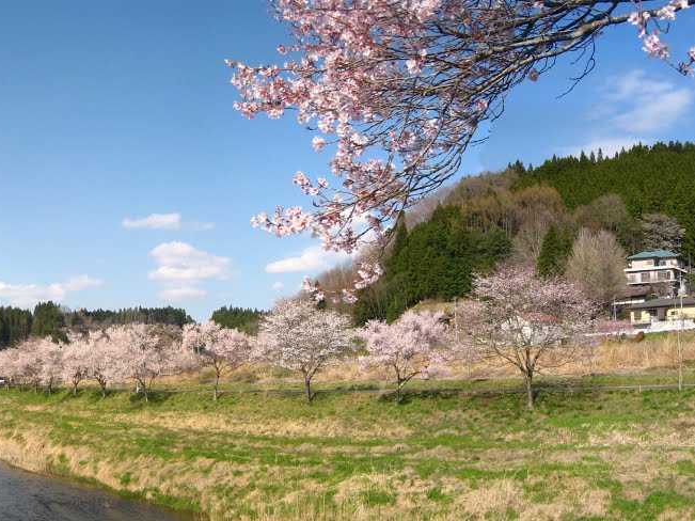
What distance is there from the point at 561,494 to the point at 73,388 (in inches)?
2497

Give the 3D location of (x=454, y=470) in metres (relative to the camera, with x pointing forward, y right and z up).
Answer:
(23.90, 3.63, -7.21)

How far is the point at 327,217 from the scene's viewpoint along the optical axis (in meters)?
6.50

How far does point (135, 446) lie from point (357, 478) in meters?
14.8

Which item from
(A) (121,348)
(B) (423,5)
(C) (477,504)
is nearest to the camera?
(B) (423,5)

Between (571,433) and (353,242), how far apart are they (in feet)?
91.7

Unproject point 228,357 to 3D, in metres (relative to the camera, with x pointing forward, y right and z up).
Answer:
(60.98, -10.75, -8.74)

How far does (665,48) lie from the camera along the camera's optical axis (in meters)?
5.15

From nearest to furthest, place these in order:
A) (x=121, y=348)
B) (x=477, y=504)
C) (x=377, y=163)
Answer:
(x=377, y=163) → (x=477, y=504) → (x=121, y=348)

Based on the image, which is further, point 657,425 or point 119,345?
point 119,345

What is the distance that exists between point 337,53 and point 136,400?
2112 inches

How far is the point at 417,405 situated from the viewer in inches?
1588

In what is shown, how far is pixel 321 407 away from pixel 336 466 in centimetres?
1749

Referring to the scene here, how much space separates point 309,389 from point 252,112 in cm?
3925

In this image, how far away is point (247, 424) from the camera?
41756 millimetres

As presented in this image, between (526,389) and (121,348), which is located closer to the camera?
(526,389)

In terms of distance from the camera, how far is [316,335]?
49.1 meters

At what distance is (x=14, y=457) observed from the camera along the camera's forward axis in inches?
1449

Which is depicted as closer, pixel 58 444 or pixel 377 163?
pixel 377 163

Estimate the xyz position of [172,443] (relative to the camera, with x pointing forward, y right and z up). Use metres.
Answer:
(34.09, -8.93, -9.34)

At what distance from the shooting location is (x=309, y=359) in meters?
48.1

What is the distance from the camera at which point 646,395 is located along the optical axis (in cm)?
3503

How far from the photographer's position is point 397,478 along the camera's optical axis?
75.8 feet
